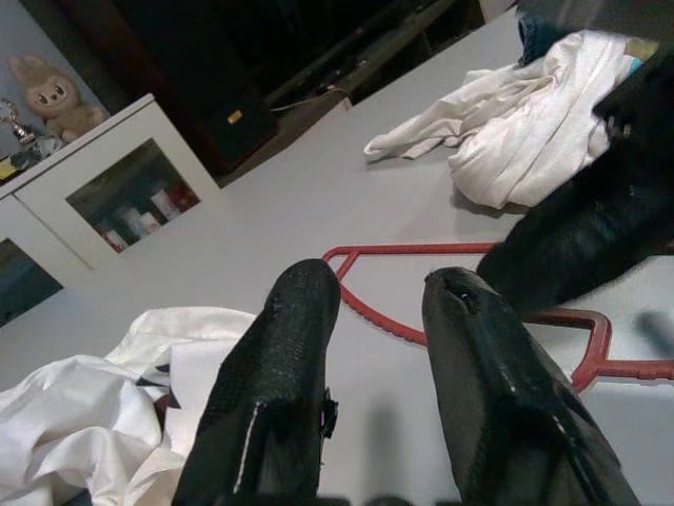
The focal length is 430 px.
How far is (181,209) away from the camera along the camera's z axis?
3.790 feet

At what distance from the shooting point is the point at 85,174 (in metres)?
1.00

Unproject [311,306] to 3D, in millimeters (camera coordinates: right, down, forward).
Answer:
(-5, 10, 79)

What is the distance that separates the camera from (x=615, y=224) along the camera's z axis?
13.8 centimetres

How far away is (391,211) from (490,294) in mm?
303

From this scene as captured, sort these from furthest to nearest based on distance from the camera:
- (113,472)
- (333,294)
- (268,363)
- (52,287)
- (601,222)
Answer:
(52,287) → (113,472) → (601,222) → (333,294) → (268,363)

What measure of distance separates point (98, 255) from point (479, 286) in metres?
1.14

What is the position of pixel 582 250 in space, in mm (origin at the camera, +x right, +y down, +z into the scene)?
(82, -1, 144)

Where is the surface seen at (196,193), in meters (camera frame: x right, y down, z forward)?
(-0.377, -0.158, 1.116)

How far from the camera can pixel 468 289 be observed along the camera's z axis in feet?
0.27

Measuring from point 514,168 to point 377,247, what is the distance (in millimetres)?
115

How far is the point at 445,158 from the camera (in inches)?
15.93

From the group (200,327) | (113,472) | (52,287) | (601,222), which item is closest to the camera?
(601,222)

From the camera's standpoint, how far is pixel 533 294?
157 mm

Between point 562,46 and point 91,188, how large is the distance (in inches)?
41.17

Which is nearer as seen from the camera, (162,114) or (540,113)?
(540,113)

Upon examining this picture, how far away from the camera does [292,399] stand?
60 mm

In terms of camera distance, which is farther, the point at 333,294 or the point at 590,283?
the point at 590,283

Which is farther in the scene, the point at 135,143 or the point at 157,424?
the point at 135,143

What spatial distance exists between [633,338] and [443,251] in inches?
5.10

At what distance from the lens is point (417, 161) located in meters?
0.43

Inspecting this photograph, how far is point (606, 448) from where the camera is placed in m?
0.06

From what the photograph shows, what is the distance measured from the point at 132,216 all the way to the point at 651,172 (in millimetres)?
1185
